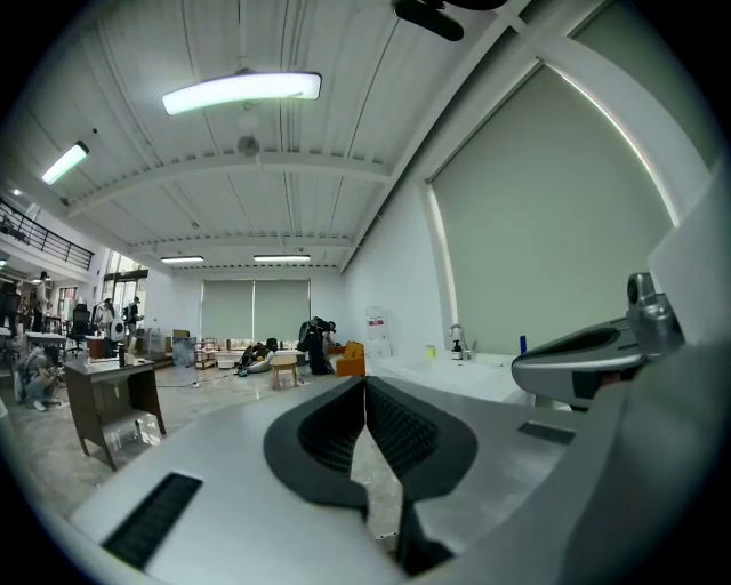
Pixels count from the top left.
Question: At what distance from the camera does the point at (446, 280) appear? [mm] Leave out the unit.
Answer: 1483

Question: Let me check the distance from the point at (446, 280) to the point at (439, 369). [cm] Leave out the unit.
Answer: 82.5

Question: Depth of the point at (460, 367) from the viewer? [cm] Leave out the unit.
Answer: 97.2

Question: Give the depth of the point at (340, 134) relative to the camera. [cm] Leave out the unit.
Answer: 137.5

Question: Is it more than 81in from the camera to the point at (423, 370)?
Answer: No

